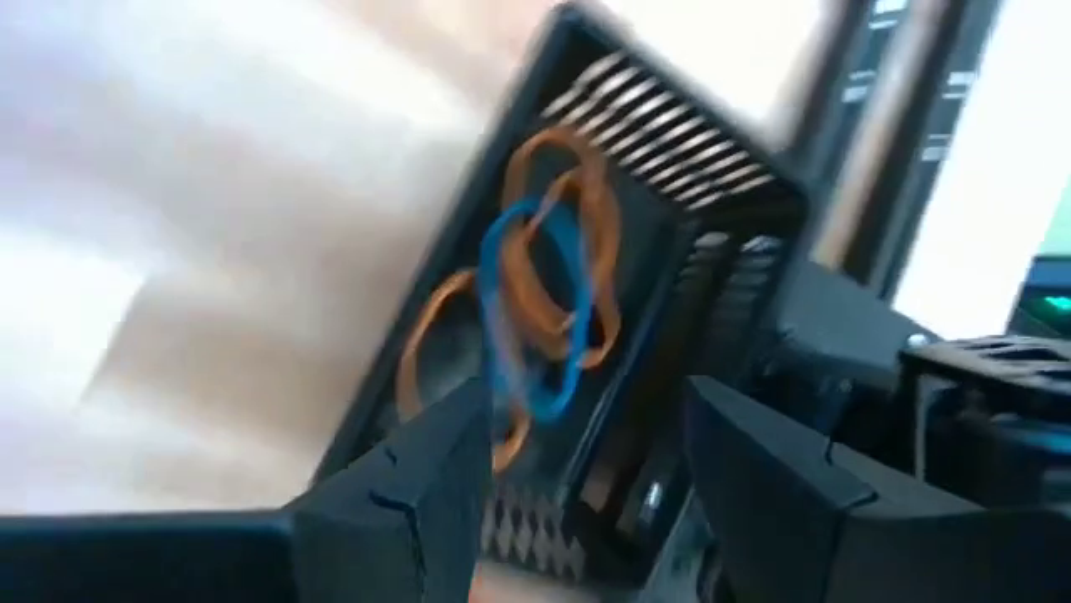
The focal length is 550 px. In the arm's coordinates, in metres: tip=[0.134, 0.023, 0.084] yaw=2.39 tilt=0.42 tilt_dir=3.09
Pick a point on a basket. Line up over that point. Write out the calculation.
Basket: at (712, 201)
Where the gripper would land: (486, 324)
Gap right in the image: about 0.089 m
Gap up in the image: about 0.048 m
Image right, in the arm's axes = (cos(yaw), sin(yaw)) = (cos(2.39), sin(2.39)) = (-0.731, 0.683)
Image up, in the arm's axes = (-sin(yaw), cos(yaw)) = (-0.683, -0.731)
Move = gap right * image right + gap up * image up = 0.089 * (-0.731, 0.683) + 0.048 * (-0.683, -0.731) = (-0.098, 0.026) m
Target = tip + move = (0.134, 0.023) + (-0.098, 0.026) = (0.036, 0.049) m
Length of the move = sqrt((-0.098)^2 + 0.026^2) = 0.101 m
Already lined up (within 0.02 m)? 0.101 >= 0.02, so no
